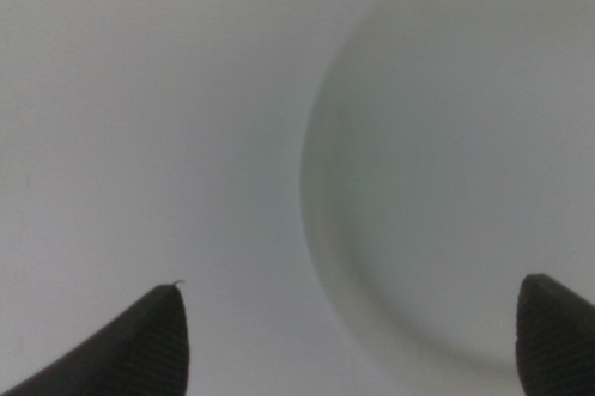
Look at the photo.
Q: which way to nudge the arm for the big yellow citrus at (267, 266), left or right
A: Not in the image.
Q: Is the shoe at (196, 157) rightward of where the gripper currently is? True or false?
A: No shoe in this image.
